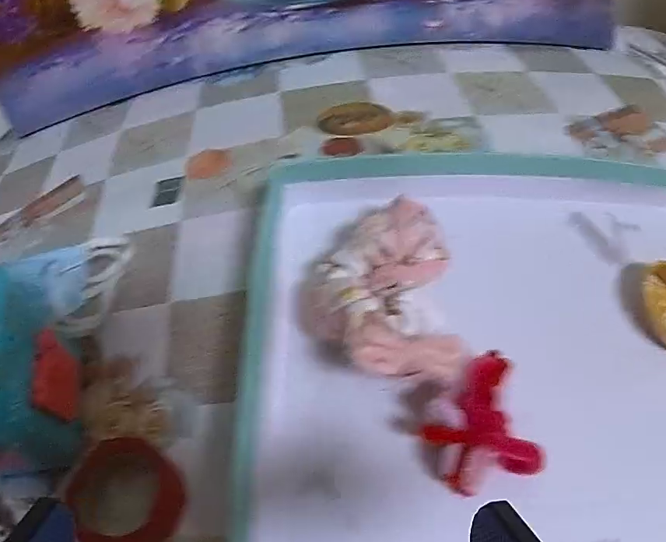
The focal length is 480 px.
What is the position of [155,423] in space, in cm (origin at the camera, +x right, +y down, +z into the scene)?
(-8.3, 7.0, 20.5)

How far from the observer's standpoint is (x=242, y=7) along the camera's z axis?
1.158ft

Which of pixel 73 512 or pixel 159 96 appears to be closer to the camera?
pixel 73 512

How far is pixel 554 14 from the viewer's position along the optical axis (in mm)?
356

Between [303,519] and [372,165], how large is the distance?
0.177m

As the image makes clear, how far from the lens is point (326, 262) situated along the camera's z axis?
0.731 ft

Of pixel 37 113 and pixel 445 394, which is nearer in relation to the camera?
pixel 445 394

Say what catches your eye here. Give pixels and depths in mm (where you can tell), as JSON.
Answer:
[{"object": "teal plush", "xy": [2, 358], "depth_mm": 153}, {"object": "red bow", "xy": [481, 436], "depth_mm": 164}, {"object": "red ring scrunchie", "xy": [124, 501]}, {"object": "face mask", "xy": [89, 279], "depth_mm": 260}, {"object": "pink scrunchie", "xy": [377, 297], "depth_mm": 195}]

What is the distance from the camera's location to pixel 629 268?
0.744 ft

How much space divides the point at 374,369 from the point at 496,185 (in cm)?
14.1

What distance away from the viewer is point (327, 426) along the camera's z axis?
195 mm

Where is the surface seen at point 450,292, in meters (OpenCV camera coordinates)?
(0.057, 0.009, 0.228)

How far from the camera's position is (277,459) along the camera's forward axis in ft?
0.616

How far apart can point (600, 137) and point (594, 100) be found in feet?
0.166

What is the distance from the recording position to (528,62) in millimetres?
353

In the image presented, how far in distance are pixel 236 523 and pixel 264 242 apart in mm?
127

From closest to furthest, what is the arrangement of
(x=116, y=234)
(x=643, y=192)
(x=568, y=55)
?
1. (x=643, y=192)
2. (x=116, y=234)
3. (x=568, y=55)

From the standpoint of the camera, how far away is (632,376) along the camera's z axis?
192mm
